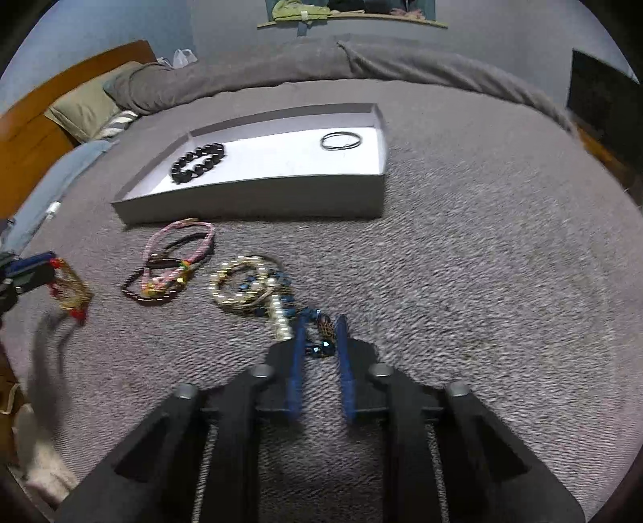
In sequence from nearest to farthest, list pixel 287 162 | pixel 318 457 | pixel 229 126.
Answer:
1. pixel 318 457
2. pixel 287 162
3. pixel 229 126

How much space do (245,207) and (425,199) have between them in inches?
5.57

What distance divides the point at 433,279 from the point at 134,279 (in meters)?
0.22

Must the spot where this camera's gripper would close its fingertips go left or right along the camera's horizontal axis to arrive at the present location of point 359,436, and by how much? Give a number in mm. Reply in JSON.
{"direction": "right", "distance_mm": 17}

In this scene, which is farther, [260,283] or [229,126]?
[229,126]

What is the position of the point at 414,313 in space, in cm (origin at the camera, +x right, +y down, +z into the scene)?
(4.9, 2.5, 11.8)

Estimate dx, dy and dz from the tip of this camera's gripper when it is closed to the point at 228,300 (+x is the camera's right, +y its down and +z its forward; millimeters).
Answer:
(-54, -15, 9)

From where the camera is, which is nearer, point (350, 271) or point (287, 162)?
point (350, 271)

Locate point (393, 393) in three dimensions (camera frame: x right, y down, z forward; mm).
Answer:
(24, 41, 68)

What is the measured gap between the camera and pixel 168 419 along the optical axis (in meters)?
0.05

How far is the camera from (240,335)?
0.408 feet

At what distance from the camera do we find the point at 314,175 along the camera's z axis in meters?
0.15

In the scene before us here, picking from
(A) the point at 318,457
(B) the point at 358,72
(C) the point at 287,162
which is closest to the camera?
(A) the point at 318,457

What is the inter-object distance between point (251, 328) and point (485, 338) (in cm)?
12.5

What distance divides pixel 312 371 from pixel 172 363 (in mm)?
81

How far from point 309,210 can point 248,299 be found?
0.257 feet

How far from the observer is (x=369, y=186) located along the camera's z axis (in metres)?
0.15

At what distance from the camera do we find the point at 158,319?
0.14m

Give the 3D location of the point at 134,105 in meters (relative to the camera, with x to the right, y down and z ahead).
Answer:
(-0.811, -0.698, 0.689)

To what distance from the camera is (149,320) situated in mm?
136

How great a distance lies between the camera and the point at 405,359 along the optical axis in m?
0.10

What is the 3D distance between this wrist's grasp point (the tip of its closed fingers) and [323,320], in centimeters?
1.2

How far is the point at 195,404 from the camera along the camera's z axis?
2.35 inches

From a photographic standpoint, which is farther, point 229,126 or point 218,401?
point 229,126

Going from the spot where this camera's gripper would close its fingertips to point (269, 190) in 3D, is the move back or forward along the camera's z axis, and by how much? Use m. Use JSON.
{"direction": "forward", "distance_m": 0.037}

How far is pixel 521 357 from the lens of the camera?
0.10 m
